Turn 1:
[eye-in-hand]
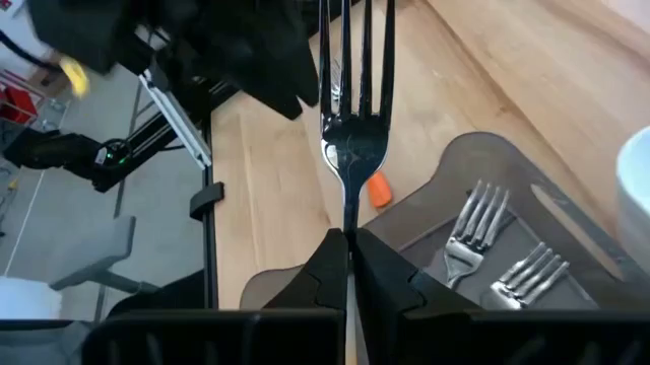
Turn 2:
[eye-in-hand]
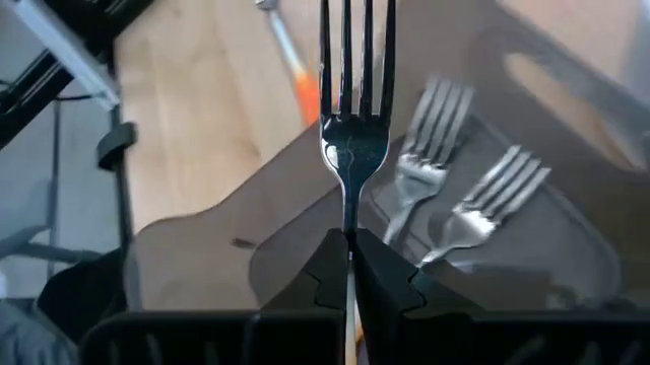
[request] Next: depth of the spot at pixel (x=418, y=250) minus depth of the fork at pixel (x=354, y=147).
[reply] Estimated 72 millimetres.
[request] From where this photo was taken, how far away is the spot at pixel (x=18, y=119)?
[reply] About 466 millimetres.
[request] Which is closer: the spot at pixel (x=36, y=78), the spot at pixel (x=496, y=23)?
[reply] The spot at pixel (x=496, y=23) sits closer.
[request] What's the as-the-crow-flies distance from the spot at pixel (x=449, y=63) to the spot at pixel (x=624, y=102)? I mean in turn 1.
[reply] They're about 140 millimetres apart.
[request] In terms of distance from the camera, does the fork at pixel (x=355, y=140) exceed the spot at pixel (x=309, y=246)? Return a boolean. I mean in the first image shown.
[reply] False
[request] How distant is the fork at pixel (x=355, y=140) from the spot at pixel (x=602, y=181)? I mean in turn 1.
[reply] Around 205 millimetres, point to point.
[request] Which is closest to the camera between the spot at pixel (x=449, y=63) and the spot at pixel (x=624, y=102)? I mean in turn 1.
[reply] The spot at pixel (x=624, y=102) is the nearer one.
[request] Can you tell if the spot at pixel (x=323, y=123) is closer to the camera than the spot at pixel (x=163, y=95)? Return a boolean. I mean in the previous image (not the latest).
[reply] True
